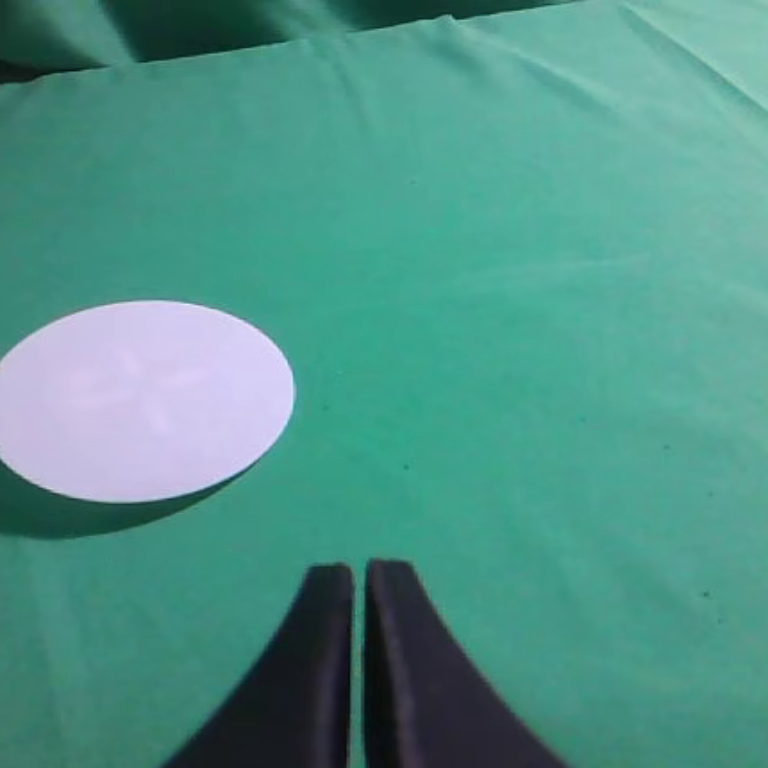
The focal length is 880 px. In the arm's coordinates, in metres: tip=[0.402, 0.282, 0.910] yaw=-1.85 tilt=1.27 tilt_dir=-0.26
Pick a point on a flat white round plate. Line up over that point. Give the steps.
Flat white round plate: at (136, 397)
Going straight down, the gripper lands: below the image
Gap right in the image ~ -0.094 m
Gap up in the image ~ 0.194 m
Image right, in the arm's axes = (cos(yaw), sin(yaw)) = (cos(-1.85), sin(-1.85)) = (-0.276, -0.961)
Image up, in the arm's axes = (-sin(yaw), cos(yaw)) = (0.961, -0.276)
Move = gap right * image right + gap up * image up = -0.094 * (-0.276, -0.961) + 0.194 * (0.961, -0.276) = (0.212, 0.037) m
Target = tip + move = (0.402, 0.282) + (0.212, 0.037) = (0.614, 0.319) m
Length of the move = sqrt(0.212**2 + 0.037**2) = 0.215 m
Lined up already (within 0.02 m)? 0.215 >= 0.02, so no
